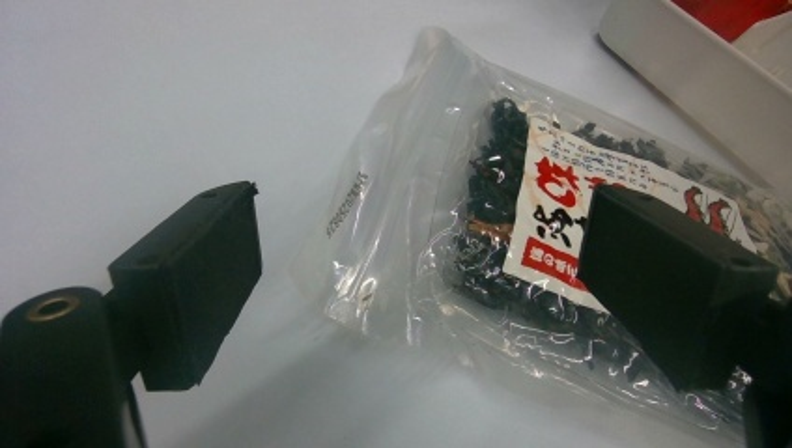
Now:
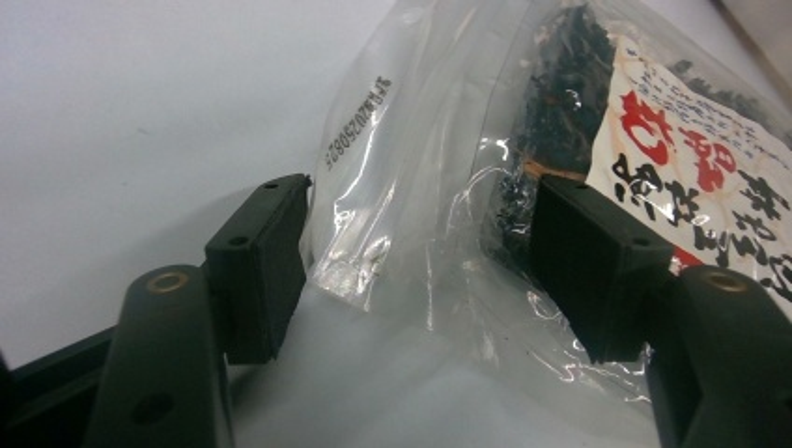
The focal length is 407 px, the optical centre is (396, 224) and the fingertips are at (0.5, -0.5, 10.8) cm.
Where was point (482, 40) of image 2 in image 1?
[430, 143]
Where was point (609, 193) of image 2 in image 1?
[533, 233]
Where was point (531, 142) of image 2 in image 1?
[471, 208]
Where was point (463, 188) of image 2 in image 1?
[426, 247]
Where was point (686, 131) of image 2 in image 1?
[590, 178]
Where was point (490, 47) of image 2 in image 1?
[435, 148]
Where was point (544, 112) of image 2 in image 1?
[479, 186]
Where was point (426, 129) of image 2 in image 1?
[400, 208]
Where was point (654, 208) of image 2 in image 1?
[569, 238]
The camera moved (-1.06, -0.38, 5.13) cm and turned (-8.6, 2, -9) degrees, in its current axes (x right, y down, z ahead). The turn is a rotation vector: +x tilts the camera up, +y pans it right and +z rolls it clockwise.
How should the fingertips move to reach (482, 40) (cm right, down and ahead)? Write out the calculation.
Same point in image 1: (430, 143)
Lens distortion: small
Without the rotation = (430, 143) rotated by (8.6, -2, 9) degrees = (435, 83)
Shift in x = 435 - 482 = -47 px
Pixels from centre = 435 - 396 = 39 px
Depth = (focal length × move right - pixels from centre × move ahead) / shift = (407 × (-1.06) - 39 × 5.13) / (-47) = (-431.42 - 200.07) / (-47) = -631.49 / (-47) = 13.4 cm
Right of the camera = (x - centre x) × depth / focal length = (482 - 396) × 13.4 / 407 = 2.8 cm
Down from the camera = (y - centre y) × depth / focal length = (40 - 224) × 13.4 / 407 = -6.1 cm
From the fingertips = (right, down, depth) - fingertips = (2.8, -6.1, 13.4) - (0.5, -0.5, 10.8) = (2.3, -5.6, 2.6) cm
Between the fingers? no
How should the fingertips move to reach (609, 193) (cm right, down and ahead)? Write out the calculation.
Same point in image 1: (533, 233)
Lens distortion: small
Without the rotation = (533, 233) rotated by (8.6, -2, 9) degrees = (520, 192)
Shift in x = 520 - 609 = -89 px
Pixels from centre = 520 - 396 = 124 px
Depth = (focal length × move right - pixels from centre × move ahead) / shift = (407 × (-1.06) - 124 × 5.13) / (-89) = (-431.42 - 636.12) / (-89) = -1067.54 / (-89) = 12.0 cm
Right of the camera = (x - centre x) × depth / focal length = (609 - 396) × 12.0 / 407 = 6.3 cm
Down from the camera = (y - centre y) × depth / focal length = (193 - 224) × 12.0 / 407 = -0.9 cm
From the fingertips = (right, down, depth) - fingertips = (6.3, -0.9, 12.0) - (0.5, -0.5, 10.8) = (5.8, -0.4, 1.2) cm
Between the fingers? no
